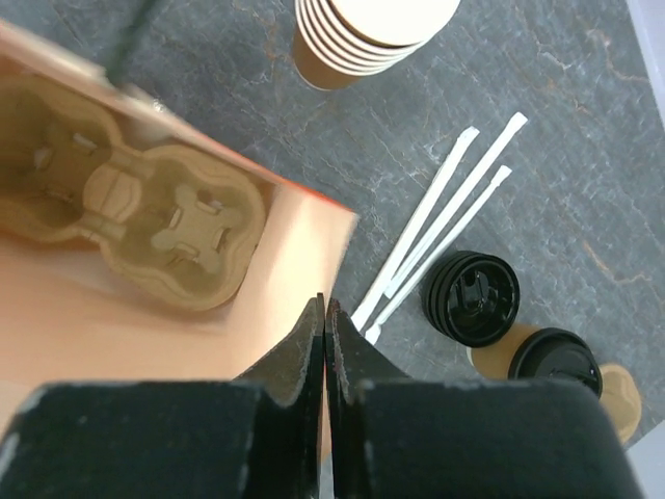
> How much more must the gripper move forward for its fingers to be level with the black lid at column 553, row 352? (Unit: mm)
about 78 millimetres
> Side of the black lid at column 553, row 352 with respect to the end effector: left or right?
right
